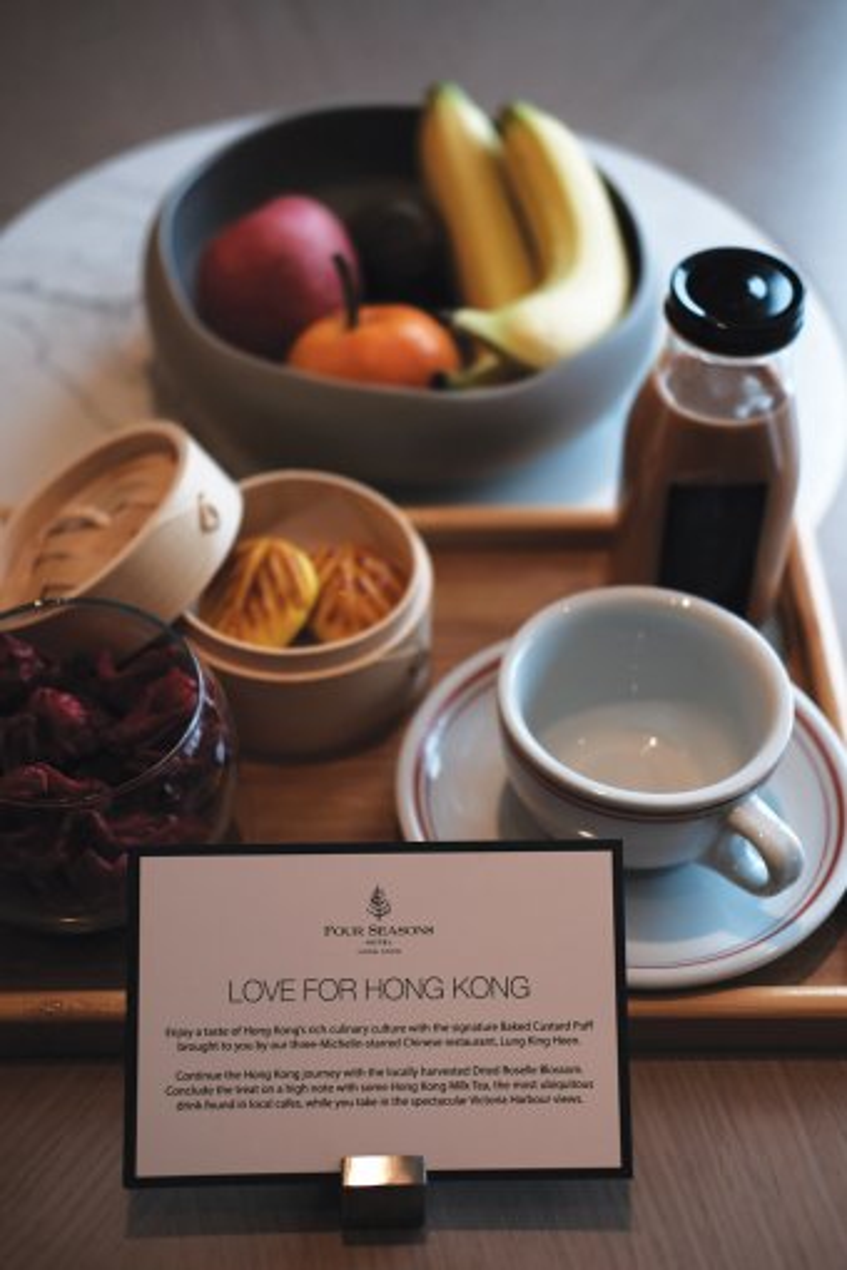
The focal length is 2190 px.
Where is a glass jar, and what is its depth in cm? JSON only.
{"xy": [718, 437], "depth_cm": 81.6}
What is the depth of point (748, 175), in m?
1.189
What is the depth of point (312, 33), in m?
1.324
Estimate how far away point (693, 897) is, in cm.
76.6
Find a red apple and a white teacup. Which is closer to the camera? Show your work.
Red apple: at (272, 272), depth ~ 96.6 cm
White teacup: at (651, 730), depth ~ 80.4 cm
Compare the depths: 80.4 < 96.6
Answer: white teacup
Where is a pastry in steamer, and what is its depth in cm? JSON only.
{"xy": [262, 593], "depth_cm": 83.9}
